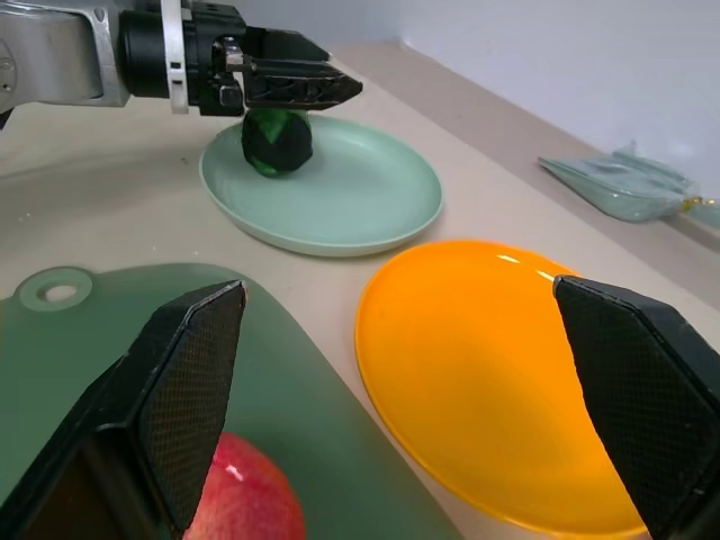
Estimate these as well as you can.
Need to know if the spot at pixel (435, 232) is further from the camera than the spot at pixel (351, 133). Nope
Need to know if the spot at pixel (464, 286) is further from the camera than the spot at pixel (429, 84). Nope
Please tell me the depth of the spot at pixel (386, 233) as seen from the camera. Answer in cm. 33.7 centimeters
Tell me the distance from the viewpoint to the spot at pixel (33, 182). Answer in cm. 31.8 centimeters
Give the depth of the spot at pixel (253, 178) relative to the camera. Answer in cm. 36.8 centimeters
